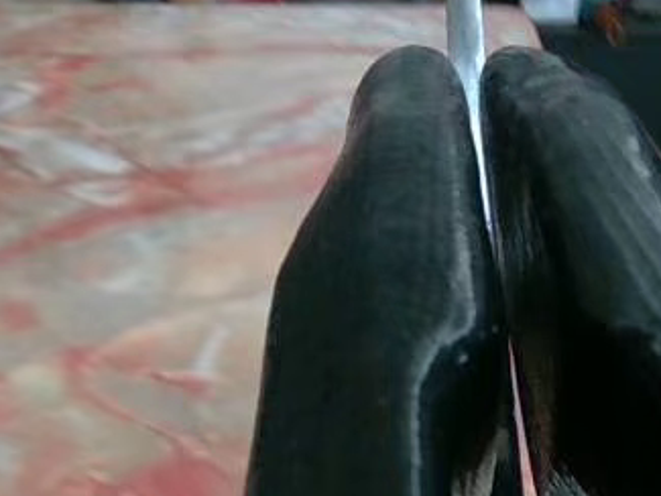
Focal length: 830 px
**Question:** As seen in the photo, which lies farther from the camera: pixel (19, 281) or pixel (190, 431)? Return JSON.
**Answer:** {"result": "pixel (19, 281)"}

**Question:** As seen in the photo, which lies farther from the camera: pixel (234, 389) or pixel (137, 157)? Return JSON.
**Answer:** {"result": "pixel (137, 157)"}

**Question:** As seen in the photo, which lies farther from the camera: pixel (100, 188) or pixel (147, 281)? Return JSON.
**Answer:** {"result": "pixel (100, 188)"}

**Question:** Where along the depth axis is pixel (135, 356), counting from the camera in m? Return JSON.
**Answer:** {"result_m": 0.334}

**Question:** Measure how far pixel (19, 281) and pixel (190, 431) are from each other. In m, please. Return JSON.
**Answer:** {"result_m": 0.138}

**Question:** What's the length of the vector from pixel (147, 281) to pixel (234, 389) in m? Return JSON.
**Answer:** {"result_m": 0.090}

